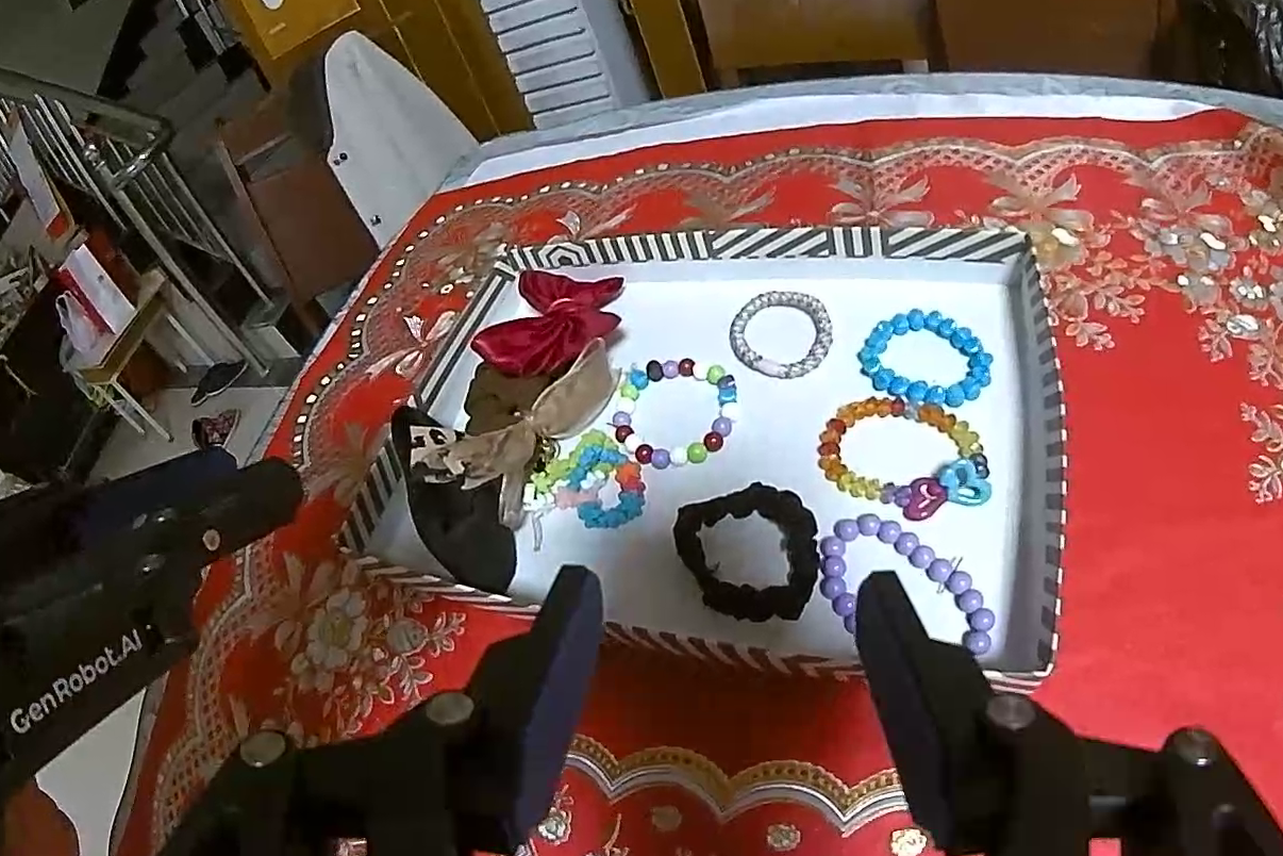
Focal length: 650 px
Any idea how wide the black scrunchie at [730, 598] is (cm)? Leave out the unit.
5.7
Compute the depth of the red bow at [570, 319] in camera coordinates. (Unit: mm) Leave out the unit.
350
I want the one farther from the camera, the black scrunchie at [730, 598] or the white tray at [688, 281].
white tray
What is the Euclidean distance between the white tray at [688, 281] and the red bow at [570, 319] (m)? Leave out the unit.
0.078
